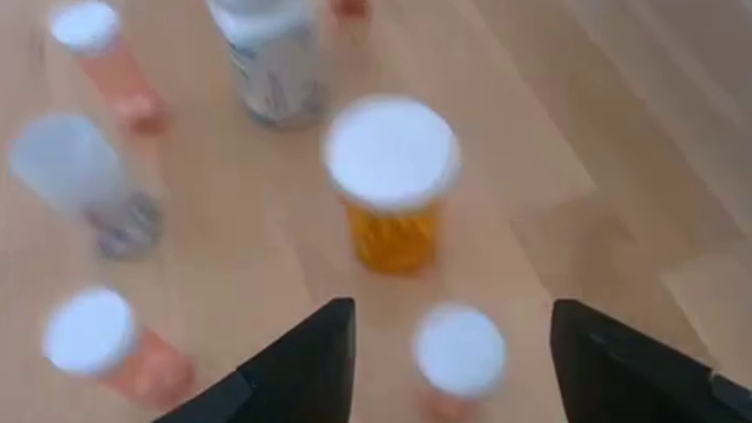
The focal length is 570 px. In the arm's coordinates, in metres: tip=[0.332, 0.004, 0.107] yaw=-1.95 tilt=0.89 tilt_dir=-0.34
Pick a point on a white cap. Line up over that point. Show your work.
White cap: pixel (392, 146)
Going straight down, the gripper lands at: (444, 395)
Error right in the picture ≈ -0.016 m
Error up in the picture ≈ 0.083 m
Picture right, in the arm's axes = (cos(yaw), sin(yaw)) = (cos(-1.95), sin(-1.95)) = (-0.370, -0.929)
Picture up, in the arm's axes = (-sin(yaw), cos(yaw)) = (0.929, -0.370)
Move = error right × picture right + error up × picture up = -0.016 × (-0.370, -0.929) + 0.083 × (0.929, -0.370) = (0.083, -0.016) m
Target = tip + move = (0.332, 0.004) + (0.083, -0.016) = (0.415, -0.012) m
Distance to move = √(0.083² + (-0.016)²) = 0.085 m
Lined up to begin with (within 0.02 m)? 0.085 ≥ 0.02, so no
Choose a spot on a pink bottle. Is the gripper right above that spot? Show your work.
Pink bottle: pixel (342, 2)
Going straight down, the gripper lands at: (444, 395)
Error right in the picture ≈ -0.047 m
Error up in the picture ≈ 0.227 m
Picture right, in the arm's axes = (cos(yaw), sin(yaw)) = (cos(-1.95), sin(-1.95)) = (-0.370, -0.929)
Picture up, in the arm's axes = (-sin(yaw), cos(yaw)) = (0.929, -0.370)
Move = error right × picture right + error up × picture up = -0.047 × (-0.370, -0.929) + 0.227 × (0.929, -0.370) = (0.228, -0.040) m
Target = tip + move = (0.332, 0.004) + (0.228, -0.040) = (0.560, -0.036) m
Distance to move = √(0.228² + (-0.040)²) = 0.231 m
Lined up (within 0.02 m)? 0.231 ≥ 0.02, so no
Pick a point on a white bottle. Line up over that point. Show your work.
White bottle: pixel (260, 11)
Going straight down, the gripper lands at: (444, 395)
Error right in the picture ≈ -0.069 m
Error up in the picture ≈ 0.149 m
Picture right, in the arm's axes = (cos(yaw), sin(yaw)) = (cos(-1.95), sin(-1.95)) = (-0.370, -0.929)
Picture up, in the arm's axes = (-sin(yaw), cos(yaw)) = (0.929, -0.370)
Move = error right × picture right + error up × picture up = -0.069 × (-0.370, -0.929) + 0.149 × (0.929, -0.370) = (0.164, 0.009) m
Target = tip + move = (0.332, 0.004) + (0.164, 0.009) = (0.496, 0.013) m
Distance to move = √(0.164² + 0.009²) = 0.164 m
Lined up to begin with (within 0.02 m)? 0.164 ≥ 0.02, so no
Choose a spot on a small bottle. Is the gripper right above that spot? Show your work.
Small bottle: pixel (84, 19)
Going straight down, the gripper lands at: (444, 395)
Error right in the picture ≈ -0.145 m
Error up in the picture ≈ 0.152 m
Picture right, in the arm's axes = (cos(yaw), sin(yaw)) = (cos(-1.95), sin(-1.95)) = (-0.370, -0.929)
Picture up, in the arm's axes = (-sin(yaw), cos(yaw)) = (0.929, -0.370)
Move = error right × picture right + error up × picture up = -0.145 × (-0.370, -0.929) + 0.152 × (0.929, -0.370) = (0.195, 0.078) m
Target = tip + move = (0.332, 0.004) + (0.195, 0.078) = (0.527, 0.082) m
Distance to move = √(0.195² + 0.078²) = 0.210 m
Lined up (within 0.02 m)? 0.210 ≥ 0.02, so no
